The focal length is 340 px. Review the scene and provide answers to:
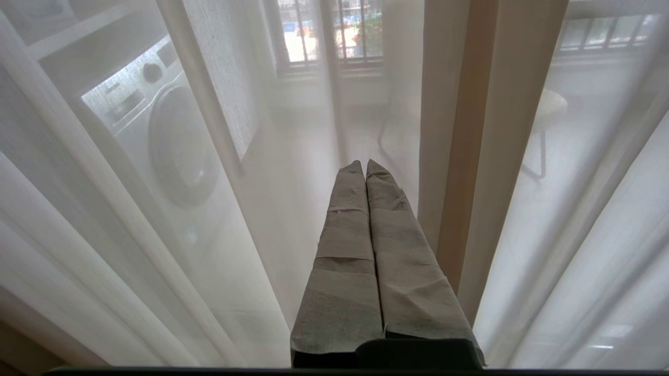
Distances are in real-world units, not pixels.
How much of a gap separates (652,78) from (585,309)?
0.474 metres

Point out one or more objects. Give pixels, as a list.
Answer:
- sheers (292, 156)
- washing machine (172, 141)

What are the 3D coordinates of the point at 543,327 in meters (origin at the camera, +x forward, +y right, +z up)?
(0.631, 0.389, -0.252)

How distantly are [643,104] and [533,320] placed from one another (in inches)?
16.51

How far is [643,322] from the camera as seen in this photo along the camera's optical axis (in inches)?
24.51

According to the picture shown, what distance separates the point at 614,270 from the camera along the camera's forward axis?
1.730 feet

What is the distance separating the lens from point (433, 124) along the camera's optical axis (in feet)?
0.944

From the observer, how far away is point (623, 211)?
42.1cm

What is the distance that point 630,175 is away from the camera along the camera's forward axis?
361 mm

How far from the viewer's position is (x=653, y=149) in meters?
0.345

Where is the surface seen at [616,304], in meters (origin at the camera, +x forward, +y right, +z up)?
(0.609, 0.509, -0.202)

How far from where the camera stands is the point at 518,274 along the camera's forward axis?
1.765ft

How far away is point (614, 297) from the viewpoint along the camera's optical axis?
23.33 inches

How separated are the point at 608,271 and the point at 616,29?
399 mm

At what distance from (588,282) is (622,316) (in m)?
0.192
